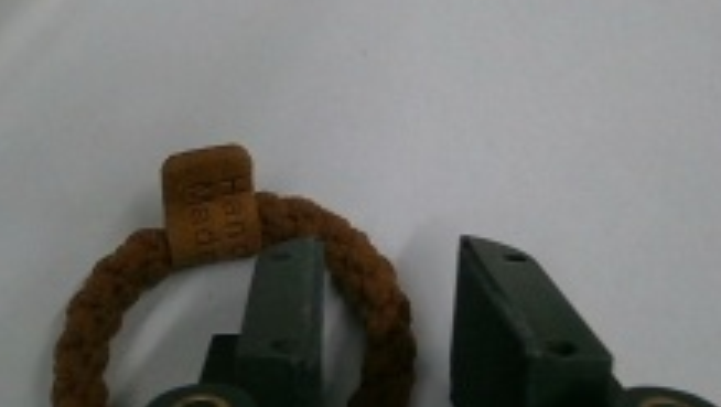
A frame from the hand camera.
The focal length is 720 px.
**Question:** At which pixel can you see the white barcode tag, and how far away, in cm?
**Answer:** not in view

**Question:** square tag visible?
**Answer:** yep

